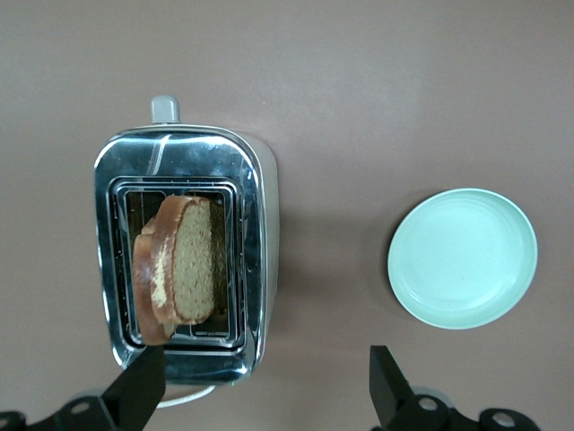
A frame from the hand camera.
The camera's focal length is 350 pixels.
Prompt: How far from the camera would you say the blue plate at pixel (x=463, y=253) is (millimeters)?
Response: Approximately 484 mm.

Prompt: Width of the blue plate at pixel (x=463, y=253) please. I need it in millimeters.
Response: 198 mm wide.

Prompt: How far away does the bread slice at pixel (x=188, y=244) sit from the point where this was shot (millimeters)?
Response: I'd say 276 mm.

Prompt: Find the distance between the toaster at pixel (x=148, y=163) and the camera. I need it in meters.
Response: Estimated at 0.295 m.

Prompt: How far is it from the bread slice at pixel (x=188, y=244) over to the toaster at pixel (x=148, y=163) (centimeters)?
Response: Somewhere around 8.1 cm.

